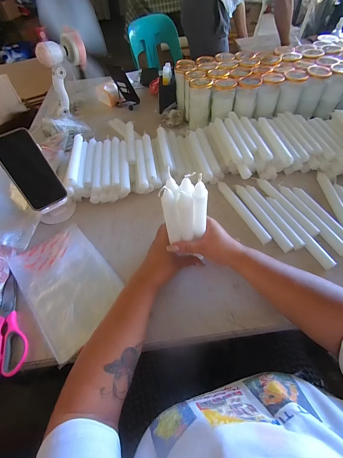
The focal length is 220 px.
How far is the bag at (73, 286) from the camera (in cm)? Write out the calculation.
Opposite edges: (10, 257), (67, 363)
Actual span ≈ 23.5 cm
Span in the image = √((67 − 10)² + (363 − 257)²) = 120 px
Distance = focal length × actual span / span in the image = 220 × 23.5 / 120 = 43.1 cm
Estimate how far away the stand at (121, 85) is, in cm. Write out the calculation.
Opposite edges: (109, 65), (132, 109)
Actual span ≈ 18.3 cm
Span in the image = √((132 − 109)² + (109 − 65)²) = 50 px
Distance = focal length × actual span / span in the image = 220 × 18.3 / 50 = 80.5 cm
